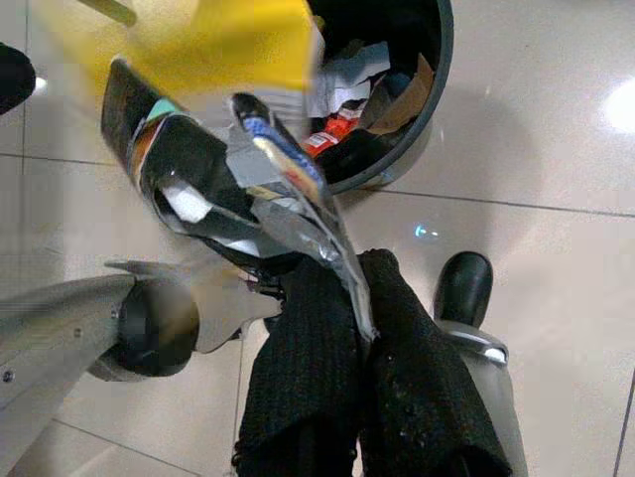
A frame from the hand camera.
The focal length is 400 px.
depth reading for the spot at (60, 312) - 24.6 cm
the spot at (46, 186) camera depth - 85.3 cm
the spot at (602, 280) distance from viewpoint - 52.9 cm
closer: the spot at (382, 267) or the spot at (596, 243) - the spot at (382, 267)
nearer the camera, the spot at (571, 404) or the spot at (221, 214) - the spot at (221, 214)
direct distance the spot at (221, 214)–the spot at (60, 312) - 20.8 cm
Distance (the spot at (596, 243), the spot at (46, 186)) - 101.0 cm
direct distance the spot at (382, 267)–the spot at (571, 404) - 61.8 cm
